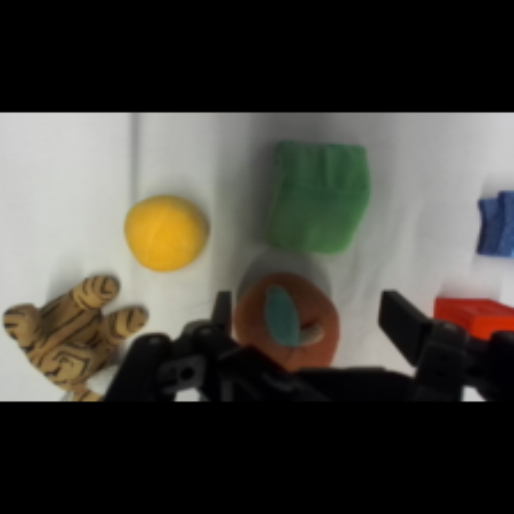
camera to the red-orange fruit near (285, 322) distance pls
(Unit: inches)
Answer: about 8.2 inches
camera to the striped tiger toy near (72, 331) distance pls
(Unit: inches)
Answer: about 9.8 inches
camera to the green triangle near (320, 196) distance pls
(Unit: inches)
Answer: about 8.9 inches
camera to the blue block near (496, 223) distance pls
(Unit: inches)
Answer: about 10.1 inches
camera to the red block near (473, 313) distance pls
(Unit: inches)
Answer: about 9.4 inches
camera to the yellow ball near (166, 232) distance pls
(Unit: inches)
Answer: about 8.5 inches
